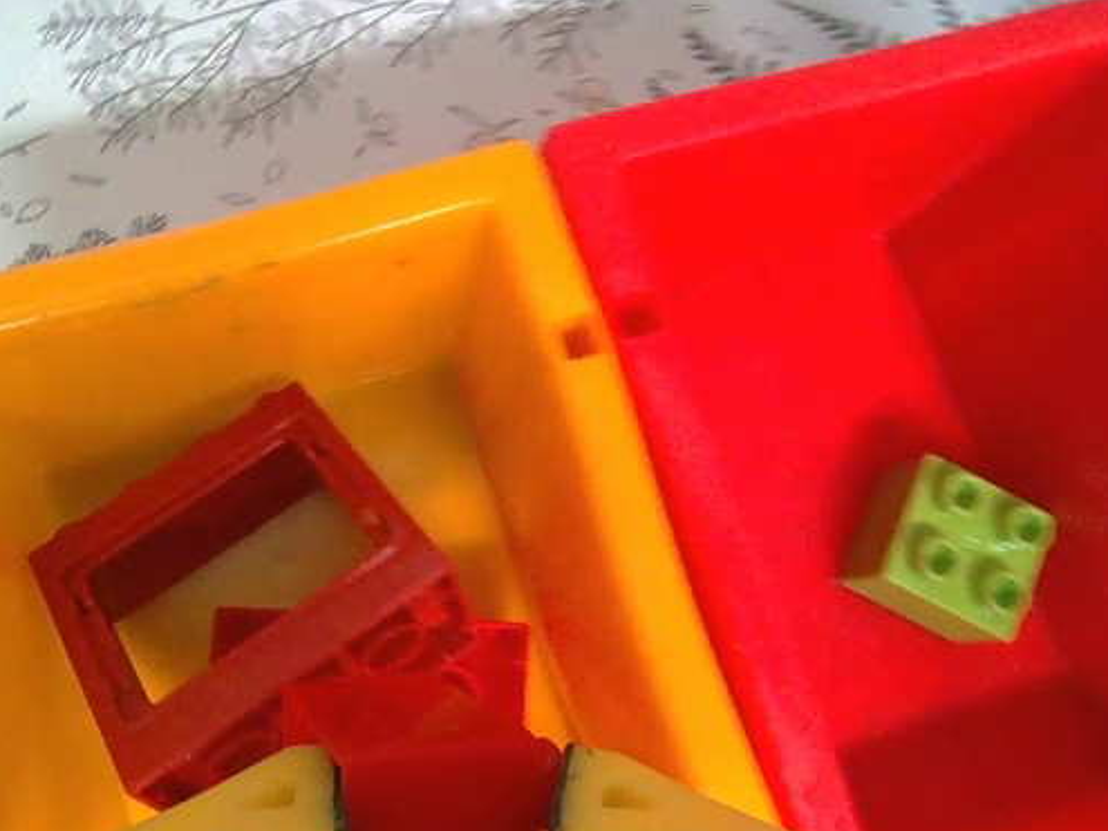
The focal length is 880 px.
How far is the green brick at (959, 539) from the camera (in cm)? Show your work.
True span: about 3.5 cm
Edges: (918, 623), (988, 482)
Apparent span = sqrt((988 - 918)^2 + (623 - 482)^2) = 157 px
Distance from the camera = focal length * true span / apparent span = 880 * 3.5 / 157 = 19.6 cm
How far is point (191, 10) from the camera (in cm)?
22.6
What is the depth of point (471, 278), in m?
0.16
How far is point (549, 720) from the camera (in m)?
0.19
